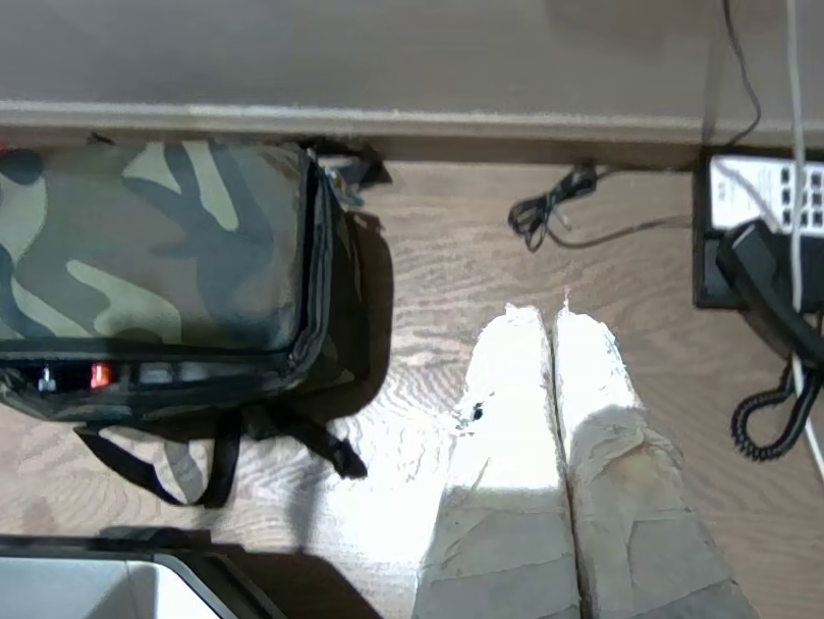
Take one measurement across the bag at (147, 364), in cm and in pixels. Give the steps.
Actual size: about 30.8 cm
Endpoints: (147, 143), (147, 488)
Size in pixels = 488 - 143 = 345 px
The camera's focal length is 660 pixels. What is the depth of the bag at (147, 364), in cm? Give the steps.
Distance = focal length * actual size / size in pixels = 660 * 30.8 / 345 = 58.9 cm
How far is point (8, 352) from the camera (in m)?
0.549
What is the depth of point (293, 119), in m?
0.688
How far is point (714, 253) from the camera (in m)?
0.678
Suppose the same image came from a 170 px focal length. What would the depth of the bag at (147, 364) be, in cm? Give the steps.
Distance = focal length * actual size / size in pixels = 170 * 30.8 / 345 = 15.2 cm
